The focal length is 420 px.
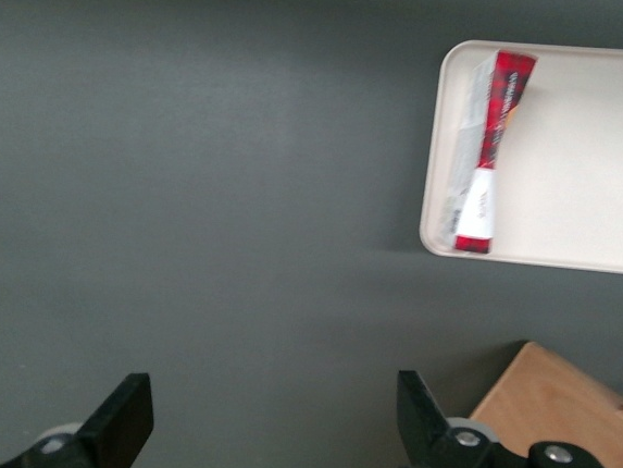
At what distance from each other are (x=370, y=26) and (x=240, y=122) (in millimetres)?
203

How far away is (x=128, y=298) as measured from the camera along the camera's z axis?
0.61 m

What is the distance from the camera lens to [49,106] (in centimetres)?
57.4

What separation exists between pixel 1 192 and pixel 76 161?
12.7cm

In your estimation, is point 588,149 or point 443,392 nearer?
point 588,149

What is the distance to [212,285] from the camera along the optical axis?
59.6 centimetres

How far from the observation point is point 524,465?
0.10 meters

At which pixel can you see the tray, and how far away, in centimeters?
(560, 251), 55.2 centimeters

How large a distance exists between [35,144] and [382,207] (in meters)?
0.49

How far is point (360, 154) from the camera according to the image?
0.55 meters

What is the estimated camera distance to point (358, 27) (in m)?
0.53

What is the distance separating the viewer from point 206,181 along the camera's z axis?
1.883 feet

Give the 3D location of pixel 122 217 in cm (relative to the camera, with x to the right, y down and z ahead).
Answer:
(-26.8, -2.4, 59.0)

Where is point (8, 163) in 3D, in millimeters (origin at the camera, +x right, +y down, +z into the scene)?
(-433, -100, 590)

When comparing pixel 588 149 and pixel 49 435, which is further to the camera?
pixel 588 149

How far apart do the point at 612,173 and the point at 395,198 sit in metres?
0.27

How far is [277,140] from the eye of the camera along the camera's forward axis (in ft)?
1.83

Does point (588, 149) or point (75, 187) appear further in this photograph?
point (75, 187)
